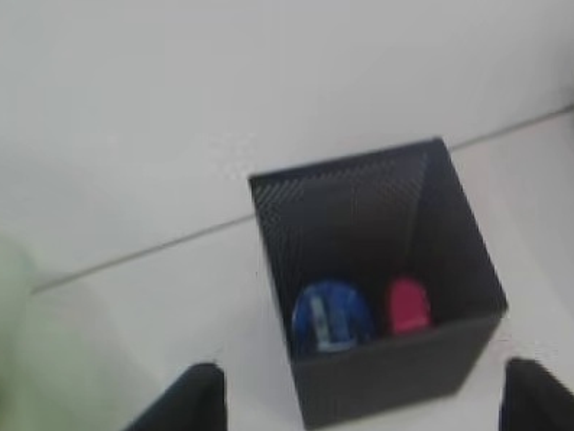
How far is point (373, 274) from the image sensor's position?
0.326m

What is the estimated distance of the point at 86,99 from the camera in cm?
40.2

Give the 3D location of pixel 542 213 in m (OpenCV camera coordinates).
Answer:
(0.131, -0.001, 0.355)

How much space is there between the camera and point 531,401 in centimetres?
9.8

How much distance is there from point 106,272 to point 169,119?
9.3 cm

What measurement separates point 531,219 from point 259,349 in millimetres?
152

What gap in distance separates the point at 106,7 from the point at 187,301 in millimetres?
195

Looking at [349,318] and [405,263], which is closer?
[349,318]

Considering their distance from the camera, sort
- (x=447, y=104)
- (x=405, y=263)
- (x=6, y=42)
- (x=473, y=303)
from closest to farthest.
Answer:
(x=473, y=303) → (x=405, y=263) → (x=447, y=104) → (x=6, y=42)

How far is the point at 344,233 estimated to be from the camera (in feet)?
0.944

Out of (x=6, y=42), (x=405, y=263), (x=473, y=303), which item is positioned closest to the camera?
(x=473, y=303)

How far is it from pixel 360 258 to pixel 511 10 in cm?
20.8

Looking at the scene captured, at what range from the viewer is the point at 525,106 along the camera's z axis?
15.27 inches

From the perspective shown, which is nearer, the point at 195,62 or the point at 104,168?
the point at 104,168

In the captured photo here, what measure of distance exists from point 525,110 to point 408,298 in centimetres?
14.6

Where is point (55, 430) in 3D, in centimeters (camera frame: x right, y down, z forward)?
(-9.6, 9.0, 31.0)

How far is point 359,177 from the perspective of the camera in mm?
258

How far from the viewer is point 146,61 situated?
41.3 cm

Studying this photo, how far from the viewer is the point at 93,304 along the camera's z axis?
346mm

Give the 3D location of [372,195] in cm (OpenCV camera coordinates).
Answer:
(3.3, -0.8, 27.0)

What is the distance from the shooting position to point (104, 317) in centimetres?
34.2

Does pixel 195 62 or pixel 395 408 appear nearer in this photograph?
pixel 395 408

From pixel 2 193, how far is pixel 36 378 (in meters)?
0.109
